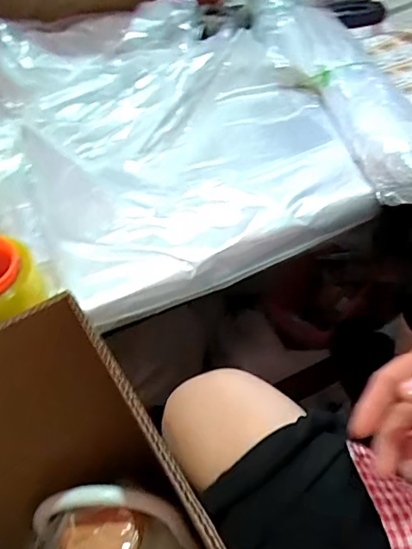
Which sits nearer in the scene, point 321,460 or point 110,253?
point 321,460

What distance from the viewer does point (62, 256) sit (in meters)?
0.54

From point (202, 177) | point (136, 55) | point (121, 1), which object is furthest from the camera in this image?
point (121, 1)

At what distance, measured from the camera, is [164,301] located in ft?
1.70

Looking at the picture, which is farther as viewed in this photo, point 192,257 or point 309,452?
point 192,257

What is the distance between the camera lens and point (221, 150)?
0.63m

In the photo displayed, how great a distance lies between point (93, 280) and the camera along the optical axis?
525 mm

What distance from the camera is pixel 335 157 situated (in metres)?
0.61

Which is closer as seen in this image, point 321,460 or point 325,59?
point 321,460

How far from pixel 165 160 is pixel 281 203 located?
162mm

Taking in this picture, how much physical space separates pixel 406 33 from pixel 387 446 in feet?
2.42

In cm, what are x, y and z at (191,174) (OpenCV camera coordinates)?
(-1.8, -12.4, 60.5)

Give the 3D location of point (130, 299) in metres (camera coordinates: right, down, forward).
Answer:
(-0.081, 0.027, 0.513)

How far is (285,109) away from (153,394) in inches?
22.56

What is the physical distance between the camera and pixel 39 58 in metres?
0.75

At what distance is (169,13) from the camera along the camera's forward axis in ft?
2.66

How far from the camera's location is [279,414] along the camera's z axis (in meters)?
0.41

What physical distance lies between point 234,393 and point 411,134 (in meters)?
0.39

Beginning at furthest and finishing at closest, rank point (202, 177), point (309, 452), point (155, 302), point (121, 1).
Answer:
point (121, 1) → point (202, 177) → point (155, 302) → point (309, 452)

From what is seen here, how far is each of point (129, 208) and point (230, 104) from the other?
245 mm

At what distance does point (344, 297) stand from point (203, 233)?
2.181 feet

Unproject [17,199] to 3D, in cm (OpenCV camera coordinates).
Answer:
(-24.1, -9.6, 61.9)

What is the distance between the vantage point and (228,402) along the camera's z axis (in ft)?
1.38
